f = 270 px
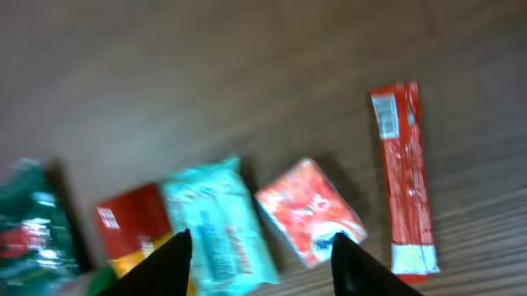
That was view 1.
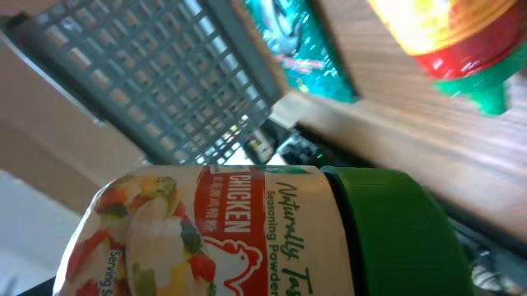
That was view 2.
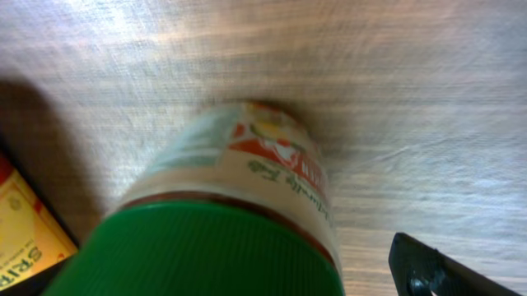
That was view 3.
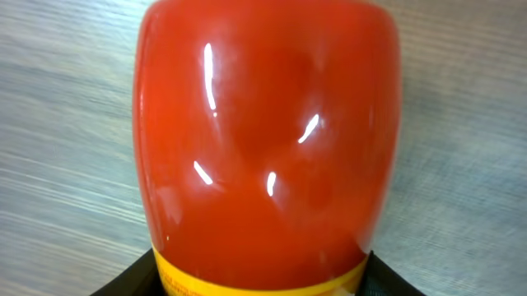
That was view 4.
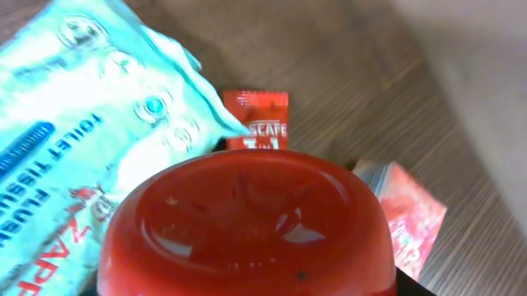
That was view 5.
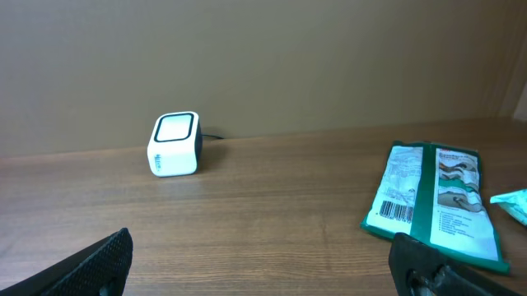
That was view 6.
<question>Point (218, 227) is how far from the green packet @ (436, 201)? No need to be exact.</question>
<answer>29 centimetres</answer>
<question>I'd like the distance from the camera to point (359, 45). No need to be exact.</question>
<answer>53 centimetres</answer>
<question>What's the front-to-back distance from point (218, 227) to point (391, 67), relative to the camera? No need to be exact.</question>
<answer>18 centimetres</answer>
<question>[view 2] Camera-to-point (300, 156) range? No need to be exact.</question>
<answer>57 centimetres</answer>
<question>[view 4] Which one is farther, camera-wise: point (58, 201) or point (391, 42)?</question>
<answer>point (58, 201)</answer>
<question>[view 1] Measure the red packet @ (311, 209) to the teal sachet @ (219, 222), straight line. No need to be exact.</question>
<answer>8 centimetres</answer>
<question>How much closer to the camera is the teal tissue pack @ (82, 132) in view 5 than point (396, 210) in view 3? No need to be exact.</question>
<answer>3 centimetres</answer>
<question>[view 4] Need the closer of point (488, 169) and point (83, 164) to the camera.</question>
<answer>point (488, 169)</answer>
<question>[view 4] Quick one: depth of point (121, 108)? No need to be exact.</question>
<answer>12 centimetres</answer>
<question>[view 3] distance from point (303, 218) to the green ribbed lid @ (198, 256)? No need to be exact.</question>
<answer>3 centimetres</answer>
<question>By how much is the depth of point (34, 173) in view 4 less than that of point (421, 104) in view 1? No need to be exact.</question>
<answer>7 centimetres</answer>
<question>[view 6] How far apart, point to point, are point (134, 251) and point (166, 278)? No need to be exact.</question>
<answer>7 centimetres</answer>
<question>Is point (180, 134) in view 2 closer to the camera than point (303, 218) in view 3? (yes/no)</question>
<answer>no</answer>
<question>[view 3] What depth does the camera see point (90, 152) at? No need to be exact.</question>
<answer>13 centimetres</answer>
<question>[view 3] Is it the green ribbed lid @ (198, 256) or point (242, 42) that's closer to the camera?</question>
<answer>the green ribbed lid @ (198, 256)</answer>
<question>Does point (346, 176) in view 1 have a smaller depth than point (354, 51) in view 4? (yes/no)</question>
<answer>no</answer>
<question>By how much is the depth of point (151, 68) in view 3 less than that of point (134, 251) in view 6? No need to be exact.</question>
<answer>24 centimetres</answer>
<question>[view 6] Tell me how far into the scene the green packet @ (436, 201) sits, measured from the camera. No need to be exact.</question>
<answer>35 centimetres</answer>
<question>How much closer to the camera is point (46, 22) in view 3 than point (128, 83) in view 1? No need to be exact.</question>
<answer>17 centimetres</answer>
